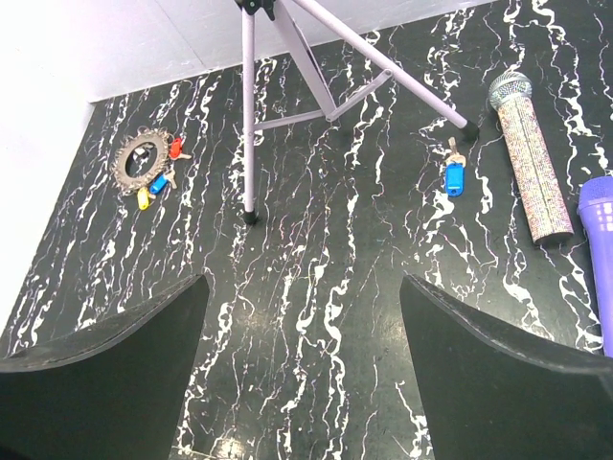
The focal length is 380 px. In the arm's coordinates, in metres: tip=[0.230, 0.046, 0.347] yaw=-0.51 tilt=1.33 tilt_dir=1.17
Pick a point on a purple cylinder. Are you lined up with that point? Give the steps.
Purple cylinder: pixel (597, 192)
Going straight down, the gripper lands at: (423, 368)
Offset right in the picture ≈ 0.203 m
Offset up in the picture ≈ 0.162 m
Picture right, in the arm's axes = (cos(yaw), sin(yaw)) = (cos(-0.51), sin(-0.51)) = (0.873, -0.488)
Picture up, in the arm's axes = (-sin(yaw), cos(yaw)) = (0.488, 0.873)
Move = offset right × picture right + offset up × picture up = 0.203 × (0.873, -0.488) + 0.162 × (0.488, 0.873) = (0.256, 0.042) m
Goal = tip + move = (0.230, 0.046) + (0.256, 0.042) = (0.486, 0.088) m
Length of the move = √(0.256² + 0.042²) = 0.259 m
Lined up (within 0.02 m)? 0.259 ≥ 0.02, so no
